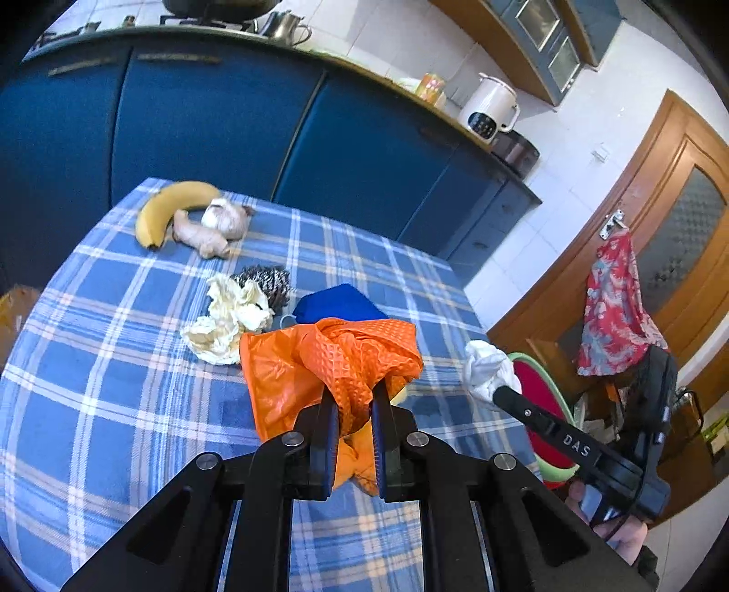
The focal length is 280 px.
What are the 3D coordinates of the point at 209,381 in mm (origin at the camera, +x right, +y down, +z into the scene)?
(-109, 51, 180)

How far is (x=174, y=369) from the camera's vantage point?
0.562 ft

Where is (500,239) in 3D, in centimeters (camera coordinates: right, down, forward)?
(75.4, -37.9, 132.1)

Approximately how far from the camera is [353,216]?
75.9 centimetres

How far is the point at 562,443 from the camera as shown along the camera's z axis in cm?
12.4

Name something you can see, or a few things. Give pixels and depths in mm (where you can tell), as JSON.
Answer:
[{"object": "steel scourer", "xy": [269, 282], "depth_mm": 223}, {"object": "banana", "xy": [169, 205], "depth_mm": 246}, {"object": "orange waffle-textured cloth", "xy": [338, 365], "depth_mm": 102}, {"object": "blue cloth", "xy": [338, 302], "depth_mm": 265}, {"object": "crumpled cream tissue", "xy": [228, 318], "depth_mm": 182}, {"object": "blue plaid table", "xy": [115, 365]}]

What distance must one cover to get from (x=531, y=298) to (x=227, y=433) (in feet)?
4.769

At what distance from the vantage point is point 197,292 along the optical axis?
0.226 meters

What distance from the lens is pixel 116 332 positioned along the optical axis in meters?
0.160

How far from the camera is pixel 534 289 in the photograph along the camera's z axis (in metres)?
1.220

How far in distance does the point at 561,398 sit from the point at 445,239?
79.2cm

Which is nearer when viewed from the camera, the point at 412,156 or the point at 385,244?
the point at 385,244

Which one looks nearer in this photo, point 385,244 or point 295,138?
point 385,244

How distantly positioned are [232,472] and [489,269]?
5.261 feet

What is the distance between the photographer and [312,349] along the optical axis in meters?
0.112

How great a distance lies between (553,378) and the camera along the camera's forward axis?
115.9cm

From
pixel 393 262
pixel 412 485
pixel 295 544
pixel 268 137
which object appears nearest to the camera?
pixel 412 485

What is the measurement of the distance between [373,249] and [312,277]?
14.0 centimetres
